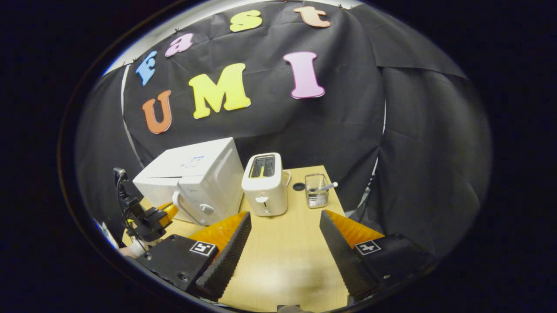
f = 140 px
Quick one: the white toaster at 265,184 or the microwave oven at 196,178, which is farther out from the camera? white toaster
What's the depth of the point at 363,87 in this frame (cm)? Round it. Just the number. 55
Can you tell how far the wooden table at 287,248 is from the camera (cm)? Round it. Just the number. 33
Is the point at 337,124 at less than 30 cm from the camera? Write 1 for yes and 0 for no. 0
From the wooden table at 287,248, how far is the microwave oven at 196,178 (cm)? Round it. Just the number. 34
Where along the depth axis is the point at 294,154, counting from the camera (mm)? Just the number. 773
